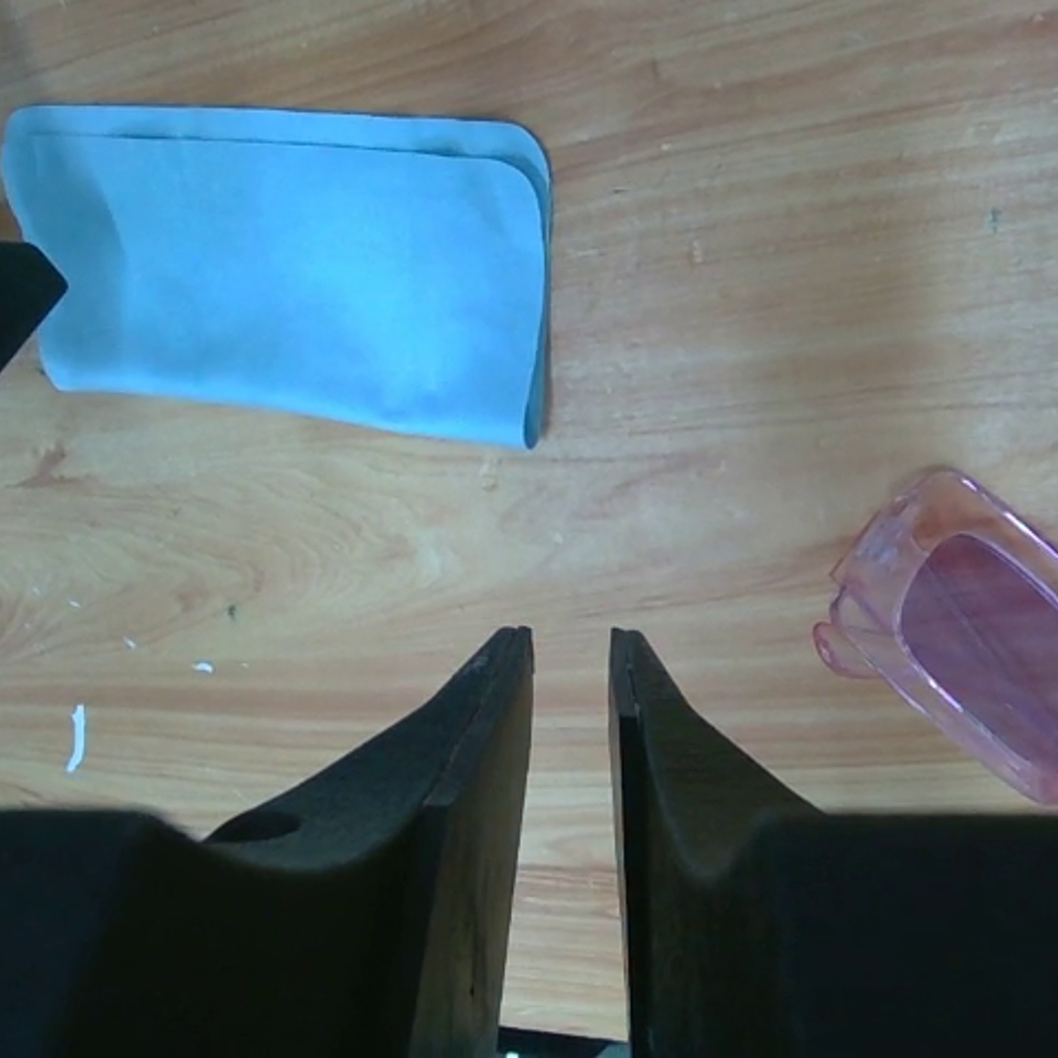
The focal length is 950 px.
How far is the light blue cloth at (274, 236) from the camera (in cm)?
21.7
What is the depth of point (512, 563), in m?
0.234
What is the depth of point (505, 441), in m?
0.215
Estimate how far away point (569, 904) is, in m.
0.275
